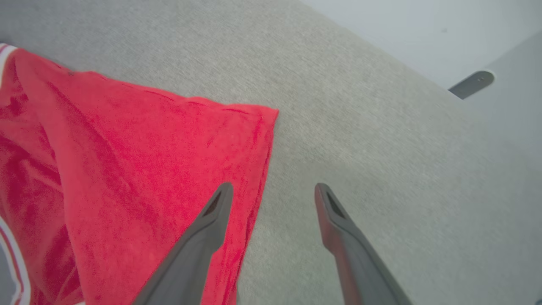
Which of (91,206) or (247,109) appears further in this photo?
(247,109)

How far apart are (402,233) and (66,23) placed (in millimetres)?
434

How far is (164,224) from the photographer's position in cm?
18.5

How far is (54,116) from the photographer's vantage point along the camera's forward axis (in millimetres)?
185

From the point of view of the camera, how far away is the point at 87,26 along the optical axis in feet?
0.751

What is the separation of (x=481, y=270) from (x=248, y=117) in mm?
277

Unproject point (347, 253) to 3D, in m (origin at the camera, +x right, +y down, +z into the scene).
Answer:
(0.027, 0.030, 0.074)

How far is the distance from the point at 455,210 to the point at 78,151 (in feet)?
1.192

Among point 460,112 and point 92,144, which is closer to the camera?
point 92,144

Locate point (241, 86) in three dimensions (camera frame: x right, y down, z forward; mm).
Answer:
(-32, -88, 223)

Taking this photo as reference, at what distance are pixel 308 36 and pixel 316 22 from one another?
0.029 meters

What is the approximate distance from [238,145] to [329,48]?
0.170 m

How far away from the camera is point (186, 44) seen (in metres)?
0.231

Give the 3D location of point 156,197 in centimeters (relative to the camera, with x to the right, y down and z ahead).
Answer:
(-10.6, 2.6, 19.2)

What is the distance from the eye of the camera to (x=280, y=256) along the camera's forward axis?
0.186 metres

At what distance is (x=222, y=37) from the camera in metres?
0.239

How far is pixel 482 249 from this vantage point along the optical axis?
20.0cm

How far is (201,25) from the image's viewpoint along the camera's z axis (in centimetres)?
24.1

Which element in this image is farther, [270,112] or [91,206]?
[270,112]

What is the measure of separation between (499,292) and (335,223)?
0.248 meters

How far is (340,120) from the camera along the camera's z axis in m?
0.225
